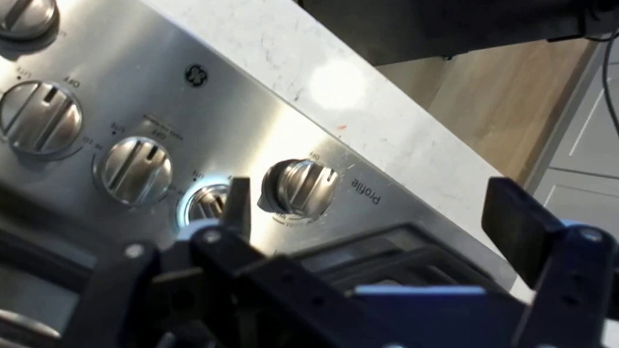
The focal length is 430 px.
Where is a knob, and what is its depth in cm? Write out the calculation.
Location: (39, 115)
Opposite edges: (39, 81), (39, 154)
Apparent size = 154 − 81 = 73 px
Actual size ≈ 4.1 cm
Distance from the camera = focal length × actual size / apparent size = 430 × 4.1 / 73 = 24.2 cm
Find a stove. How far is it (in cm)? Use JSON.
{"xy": [91, 136], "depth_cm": 27.8}
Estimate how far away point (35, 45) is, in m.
0.260
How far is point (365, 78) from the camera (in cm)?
36.6
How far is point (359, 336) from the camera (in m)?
0.073
